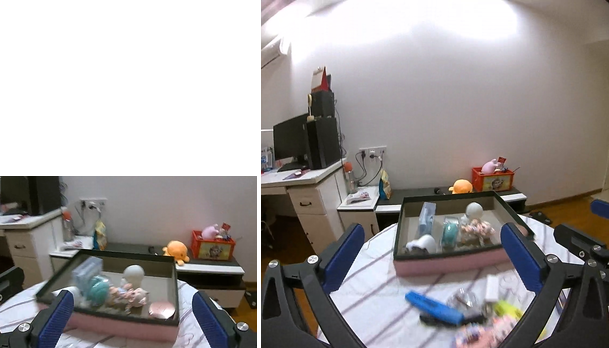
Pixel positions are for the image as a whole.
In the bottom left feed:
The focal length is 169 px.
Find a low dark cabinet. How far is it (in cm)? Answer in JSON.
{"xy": [211, 270], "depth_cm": 104.4}
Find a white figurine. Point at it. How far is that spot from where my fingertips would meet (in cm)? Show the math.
Where the fingertips would meet: pixel (133, 294), depth ≈ 12.9 cm
White figurine: pixel (134, 273), depth ≈ 36.2 cm
Forward = object depth - fingertip depth = 36.2 - 12.9 = 23.3 cm
Right of the fingertips ≈ 0.4 cm
Down from the fingertips ≈ 1.9 cm
Total distance = √(forward² + right² + down²) = √(23.3² + 0.4² + 1.9²) = 23.4 cm
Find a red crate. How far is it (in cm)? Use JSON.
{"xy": [212, 248], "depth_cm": 114.1}
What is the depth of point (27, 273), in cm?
112.5
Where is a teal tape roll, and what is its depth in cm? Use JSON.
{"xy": [98, 287], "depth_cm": 34.0}
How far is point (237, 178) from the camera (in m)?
1.093
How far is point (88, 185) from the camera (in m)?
1.326
